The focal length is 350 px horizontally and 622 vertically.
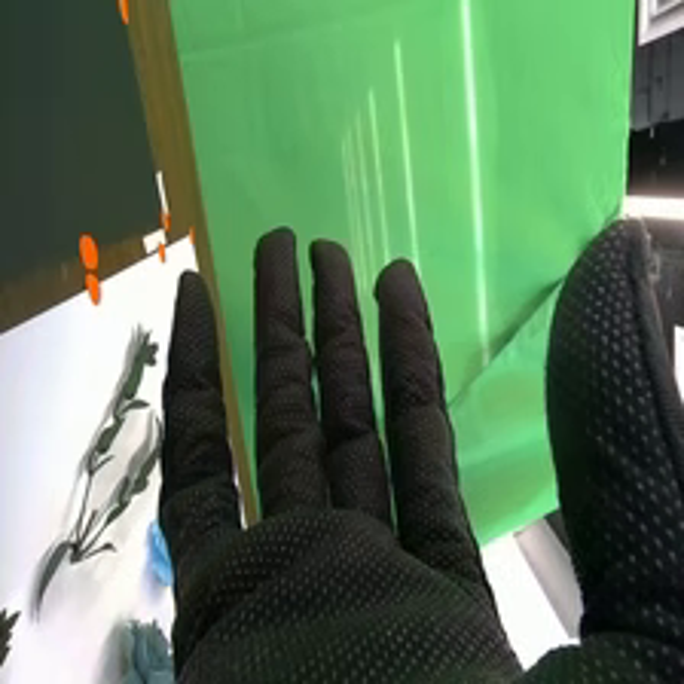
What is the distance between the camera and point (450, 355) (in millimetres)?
625

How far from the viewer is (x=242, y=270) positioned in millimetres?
550

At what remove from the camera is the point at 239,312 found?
560 millimetres

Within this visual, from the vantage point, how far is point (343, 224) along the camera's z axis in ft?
1.818

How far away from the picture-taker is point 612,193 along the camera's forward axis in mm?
603

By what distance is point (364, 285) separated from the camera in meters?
0.577

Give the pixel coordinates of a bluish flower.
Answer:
(151, 654)

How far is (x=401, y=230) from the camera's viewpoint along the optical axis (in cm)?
56.7
